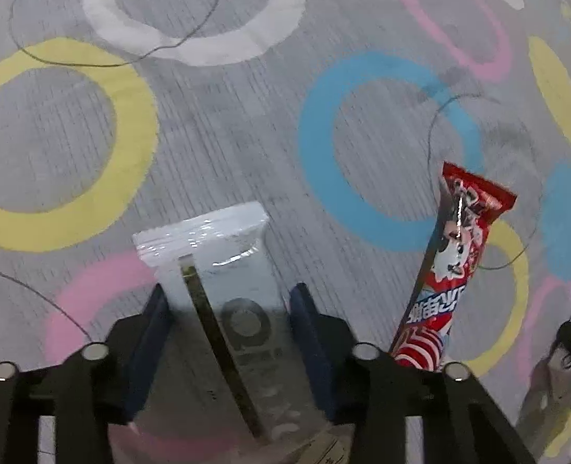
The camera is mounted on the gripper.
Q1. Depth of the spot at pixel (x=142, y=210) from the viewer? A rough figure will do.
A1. 11 cm from the camera.

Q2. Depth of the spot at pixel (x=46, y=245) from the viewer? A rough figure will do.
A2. 10 cm from the camera.

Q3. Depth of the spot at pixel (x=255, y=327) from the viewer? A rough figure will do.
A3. 11 cm from the camera.

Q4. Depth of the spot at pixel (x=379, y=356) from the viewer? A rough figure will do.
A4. 8 cm from the camera.

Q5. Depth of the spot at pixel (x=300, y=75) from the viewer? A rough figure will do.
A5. 13 cm from the camera.

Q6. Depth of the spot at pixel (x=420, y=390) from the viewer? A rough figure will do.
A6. 7 cm from the camera.

